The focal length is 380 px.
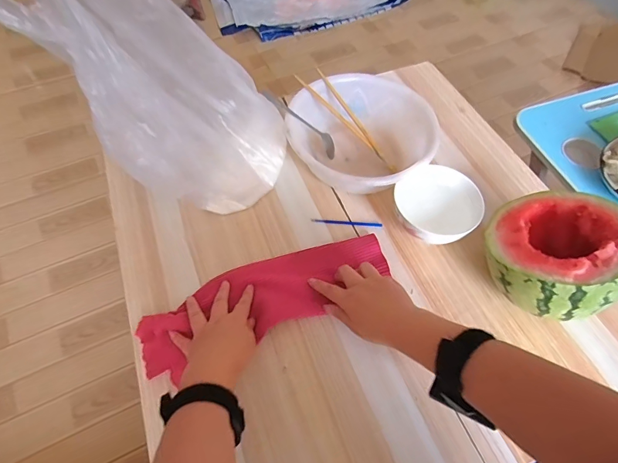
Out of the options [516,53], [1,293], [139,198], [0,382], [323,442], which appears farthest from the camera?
[516,53]

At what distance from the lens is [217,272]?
0.545 meters

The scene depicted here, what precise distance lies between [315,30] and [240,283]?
159.9 centimetres

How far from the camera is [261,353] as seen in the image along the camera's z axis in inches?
18.92

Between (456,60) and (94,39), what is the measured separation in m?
1.640

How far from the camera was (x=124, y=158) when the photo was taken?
1.499 feet

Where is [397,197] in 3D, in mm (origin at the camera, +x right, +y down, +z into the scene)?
(128, -50, 544)

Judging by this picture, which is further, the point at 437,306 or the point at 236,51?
the point at 236,51

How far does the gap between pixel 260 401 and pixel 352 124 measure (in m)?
0.452

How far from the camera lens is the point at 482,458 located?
0.426 metres

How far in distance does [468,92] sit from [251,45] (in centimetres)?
97.8

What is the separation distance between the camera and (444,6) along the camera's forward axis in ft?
5.942

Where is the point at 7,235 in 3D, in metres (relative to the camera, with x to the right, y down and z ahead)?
(-0.916, 0.013, 1.144)

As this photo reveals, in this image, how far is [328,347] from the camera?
1.603 feet

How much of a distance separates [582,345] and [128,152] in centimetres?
63.1

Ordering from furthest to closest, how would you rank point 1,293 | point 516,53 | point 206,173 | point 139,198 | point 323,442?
point 516,53 → point 1,293 → point 139,198 → point 206,173 → point 323,442

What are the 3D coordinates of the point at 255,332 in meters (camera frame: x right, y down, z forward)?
(-0.070, 0.131, 0.491)

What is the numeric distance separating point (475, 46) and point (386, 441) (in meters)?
1.764

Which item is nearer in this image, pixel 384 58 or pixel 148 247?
pixel 148 247

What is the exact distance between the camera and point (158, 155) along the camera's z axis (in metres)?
0.474

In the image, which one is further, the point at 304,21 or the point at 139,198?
the point at 304,21

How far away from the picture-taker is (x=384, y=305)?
0.437m

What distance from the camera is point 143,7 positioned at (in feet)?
1.309
